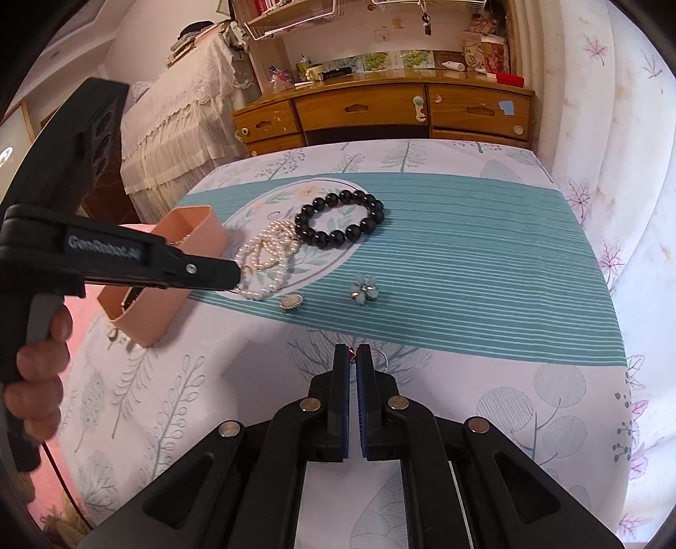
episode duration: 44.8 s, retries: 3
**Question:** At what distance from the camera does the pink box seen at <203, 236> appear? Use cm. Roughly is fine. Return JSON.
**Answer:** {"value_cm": 24}

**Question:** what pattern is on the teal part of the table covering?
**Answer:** It has thin, light horizontal stripes.

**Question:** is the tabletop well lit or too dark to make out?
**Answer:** Well lit.

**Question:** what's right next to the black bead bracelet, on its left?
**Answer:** A pearl-like beaded strand is just left of it.

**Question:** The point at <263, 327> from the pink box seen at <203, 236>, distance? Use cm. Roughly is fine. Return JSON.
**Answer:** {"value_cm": 14}

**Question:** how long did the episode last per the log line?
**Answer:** The episode lasted 44.8 s.

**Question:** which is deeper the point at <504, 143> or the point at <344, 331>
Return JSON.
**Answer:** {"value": "point at <504, 143>"}

